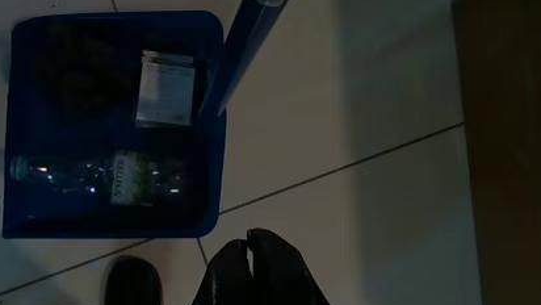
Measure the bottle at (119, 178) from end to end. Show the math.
True size ≈ 20.0 cm
Edges: (12, 178), (185, 178)
Size in pixels = 185 - 12 = 173 px
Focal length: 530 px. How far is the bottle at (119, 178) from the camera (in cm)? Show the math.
Depth = focal length × true size / size in pixels = 530 × 20.0 / 173 = 61.3 cm
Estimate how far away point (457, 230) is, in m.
0.70
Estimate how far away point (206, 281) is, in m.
0.09
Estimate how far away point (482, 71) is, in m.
0.66
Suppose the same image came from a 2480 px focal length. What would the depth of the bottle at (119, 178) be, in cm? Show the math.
Depth = focal length × true size / size in pixels = 2480 × 20.0 / 173 = 286.7 cm
